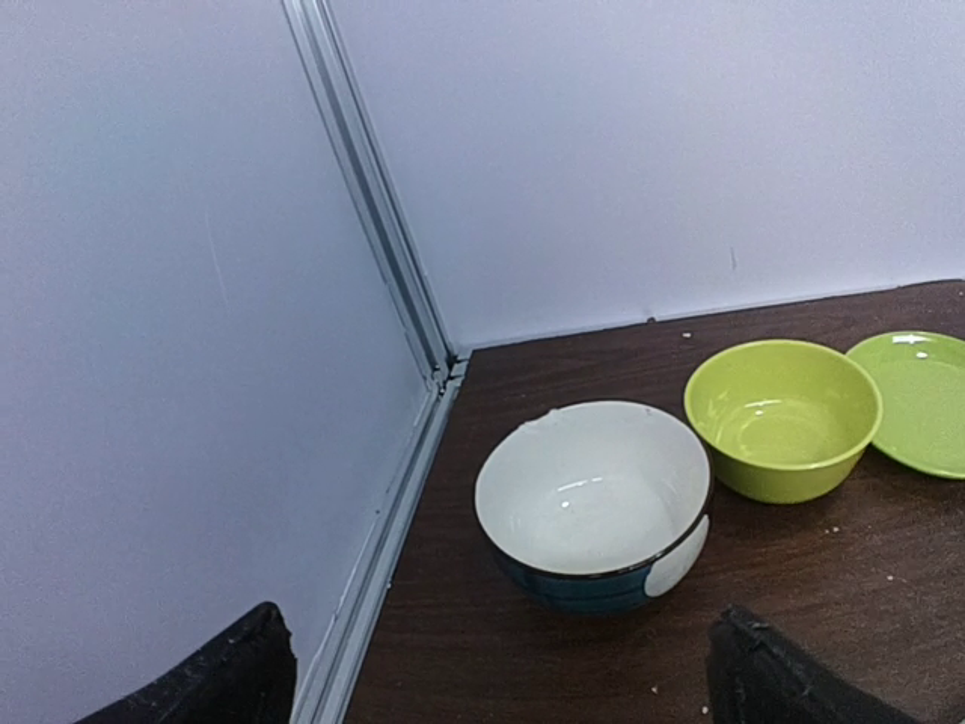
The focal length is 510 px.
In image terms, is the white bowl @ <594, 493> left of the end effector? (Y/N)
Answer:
N
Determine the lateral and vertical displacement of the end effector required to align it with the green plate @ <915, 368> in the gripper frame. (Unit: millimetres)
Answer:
right by 303 / down by 24
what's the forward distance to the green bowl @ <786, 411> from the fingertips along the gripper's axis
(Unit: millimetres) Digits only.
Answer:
189
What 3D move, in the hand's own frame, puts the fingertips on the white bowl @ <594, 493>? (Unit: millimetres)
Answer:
right by 52 / down by 83 / forward by 157
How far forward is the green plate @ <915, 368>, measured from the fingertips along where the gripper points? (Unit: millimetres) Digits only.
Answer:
200
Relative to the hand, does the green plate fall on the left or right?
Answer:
right
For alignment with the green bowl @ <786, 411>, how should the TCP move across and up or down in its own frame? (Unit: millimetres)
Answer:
right by 181 / down by 50
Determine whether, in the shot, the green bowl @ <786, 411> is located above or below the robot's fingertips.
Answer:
above
